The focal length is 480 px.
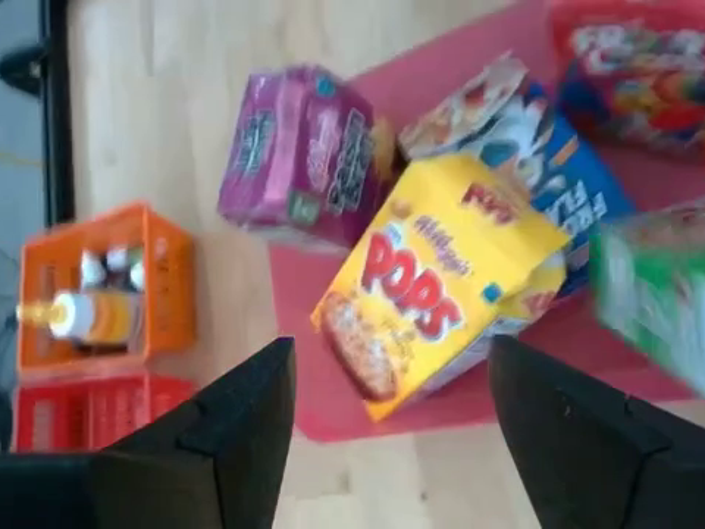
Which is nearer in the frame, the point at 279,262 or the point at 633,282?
the point at 633,282

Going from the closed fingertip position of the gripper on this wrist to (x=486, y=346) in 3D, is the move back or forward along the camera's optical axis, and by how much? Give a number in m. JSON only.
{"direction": "forward", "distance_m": 0.101}

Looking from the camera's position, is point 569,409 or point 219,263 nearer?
point 569,409

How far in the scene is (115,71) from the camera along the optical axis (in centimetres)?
46.7

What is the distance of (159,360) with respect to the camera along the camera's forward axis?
373 mm

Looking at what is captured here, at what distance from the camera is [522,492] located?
24.9cm

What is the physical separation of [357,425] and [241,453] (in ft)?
0.66

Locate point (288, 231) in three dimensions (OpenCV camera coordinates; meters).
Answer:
(-0.028, -0.014, 0.208)

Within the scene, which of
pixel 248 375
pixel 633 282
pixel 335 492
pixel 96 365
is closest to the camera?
pixel 248 375

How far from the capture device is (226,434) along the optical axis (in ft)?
0.21

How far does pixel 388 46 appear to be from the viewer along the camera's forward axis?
328 millimetres

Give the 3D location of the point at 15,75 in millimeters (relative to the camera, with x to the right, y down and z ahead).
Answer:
(-366, -205, 508)

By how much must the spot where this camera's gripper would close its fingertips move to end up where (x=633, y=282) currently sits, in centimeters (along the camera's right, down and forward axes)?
(10.1, -1.3, 7.7)

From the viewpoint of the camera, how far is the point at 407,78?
1.008ft

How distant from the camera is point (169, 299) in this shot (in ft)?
1.13

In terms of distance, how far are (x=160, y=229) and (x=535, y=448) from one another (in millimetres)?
321

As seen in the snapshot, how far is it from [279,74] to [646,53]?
0.14 m

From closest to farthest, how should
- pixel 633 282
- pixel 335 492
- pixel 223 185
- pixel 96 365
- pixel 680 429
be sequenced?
1. pixel 680 429
2. pixel 633 282
3. pixel 223 185
4. pixel 335 492
5. pixel 96 365

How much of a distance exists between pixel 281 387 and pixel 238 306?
10.81 inches

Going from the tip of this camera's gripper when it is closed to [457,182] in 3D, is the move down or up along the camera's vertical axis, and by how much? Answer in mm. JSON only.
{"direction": "up", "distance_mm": 54}

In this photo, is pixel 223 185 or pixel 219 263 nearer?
pixel 223 185

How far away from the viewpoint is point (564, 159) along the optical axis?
0.22m

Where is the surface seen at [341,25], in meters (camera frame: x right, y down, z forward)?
(-0.008, -0.175, 0.348)

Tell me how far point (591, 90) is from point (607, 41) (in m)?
0.04

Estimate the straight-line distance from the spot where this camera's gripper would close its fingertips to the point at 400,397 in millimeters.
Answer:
134

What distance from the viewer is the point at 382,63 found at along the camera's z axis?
1.028 feet

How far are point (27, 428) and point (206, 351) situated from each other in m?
0.16
